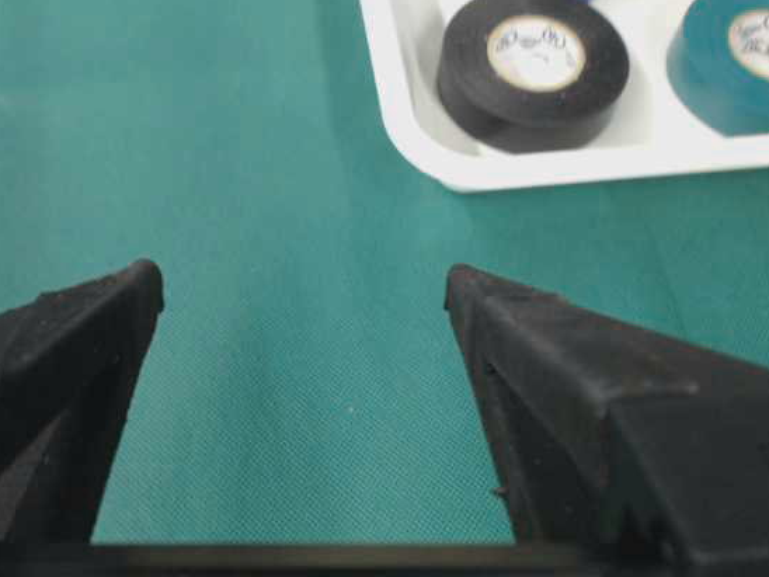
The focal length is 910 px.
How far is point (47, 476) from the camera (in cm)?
12.1
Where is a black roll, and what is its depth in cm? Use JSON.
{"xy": [532, 65], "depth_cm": 34.6}
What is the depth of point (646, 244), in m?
0.323
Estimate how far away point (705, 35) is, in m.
0.351
